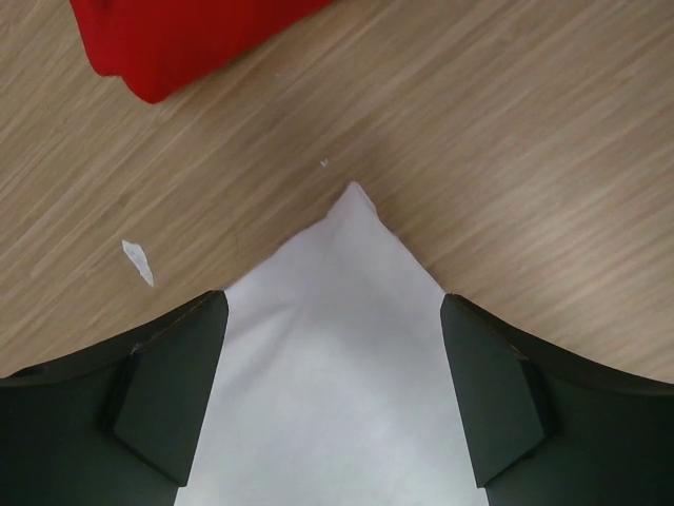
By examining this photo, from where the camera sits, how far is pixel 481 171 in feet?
0.605

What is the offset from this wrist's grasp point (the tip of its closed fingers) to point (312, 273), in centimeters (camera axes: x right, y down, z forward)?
(-1.0, -0.7, 5.8)

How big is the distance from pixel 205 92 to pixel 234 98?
0.015 metres

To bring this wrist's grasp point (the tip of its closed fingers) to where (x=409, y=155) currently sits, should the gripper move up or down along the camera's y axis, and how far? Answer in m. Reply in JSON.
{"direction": "up", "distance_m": 0.062}

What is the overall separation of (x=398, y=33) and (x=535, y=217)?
0.335 feet

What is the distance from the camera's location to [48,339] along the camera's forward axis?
0.806 feet

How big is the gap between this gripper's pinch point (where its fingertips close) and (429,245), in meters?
0.067

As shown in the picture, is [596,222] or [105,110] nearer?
[596,222]

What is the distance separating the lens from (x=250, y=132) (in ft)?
0.659

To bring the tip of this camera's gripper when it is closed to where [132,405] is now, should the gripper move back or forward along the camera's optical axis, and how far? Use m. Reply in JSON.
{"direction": "back", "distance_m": 0.066}

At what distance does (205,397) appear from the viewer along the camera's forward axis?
0.421 feet

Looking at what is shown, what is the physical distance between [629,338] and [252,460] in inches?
8.00

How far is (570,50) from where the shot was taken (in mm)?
170

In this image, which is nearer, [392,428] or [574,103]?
[574,103]

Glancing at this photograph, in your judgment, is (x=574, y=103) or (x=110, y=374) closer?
(x=110, y=374)

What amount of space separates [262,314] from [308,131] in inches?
3.77

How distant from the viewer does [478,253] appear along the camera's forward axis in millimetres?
191

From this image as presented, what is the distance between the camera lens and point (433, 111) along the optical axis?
184mm

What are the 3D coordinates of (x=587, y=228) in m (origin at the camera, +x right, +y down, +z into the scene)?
(0.110, -0.011, 0.180)

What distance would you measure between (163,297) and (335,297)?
0.316 feet

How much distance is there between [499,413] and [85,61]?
245 millimetres

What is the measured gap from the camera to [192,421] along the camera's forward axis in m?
0.117

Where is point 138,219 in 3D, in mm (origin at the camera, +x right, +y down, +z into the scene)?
(-108, -18, 220)

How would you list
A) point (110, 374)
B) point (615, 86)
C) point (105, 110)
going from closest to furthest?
point (110, 374)
point (615, 86)
point (105, 110)

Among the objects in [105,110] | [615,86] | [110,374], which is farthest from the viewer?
[105,110]

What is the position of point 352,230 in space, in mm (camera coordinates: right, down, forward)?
(7, -11, 200)

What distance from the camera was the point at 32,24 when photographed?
0.696ft
